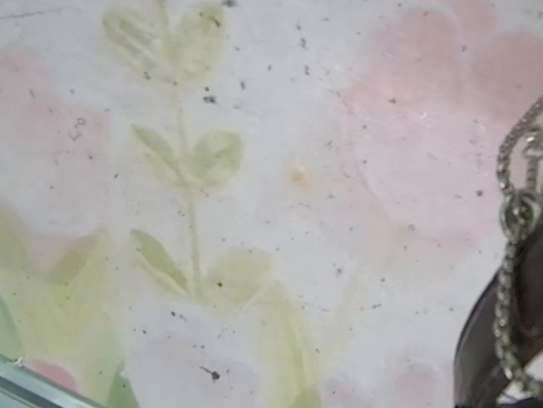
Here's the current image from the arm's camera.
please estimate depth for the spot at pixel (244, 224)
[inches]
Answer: roughly 7.5 in
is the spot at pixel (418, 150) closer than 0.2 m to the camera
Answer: yes
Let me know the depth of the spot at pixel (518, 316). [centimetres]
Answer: roughly 8.2 cm
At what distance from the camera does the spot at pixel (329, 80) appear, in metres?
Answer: roughly 0.150 m
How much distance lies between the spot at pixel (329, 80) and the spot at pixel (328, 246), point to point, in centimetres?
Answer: roughly 5.0 cm
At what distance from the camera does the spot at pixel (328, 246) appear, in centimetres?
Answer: roughly 17.6 cm
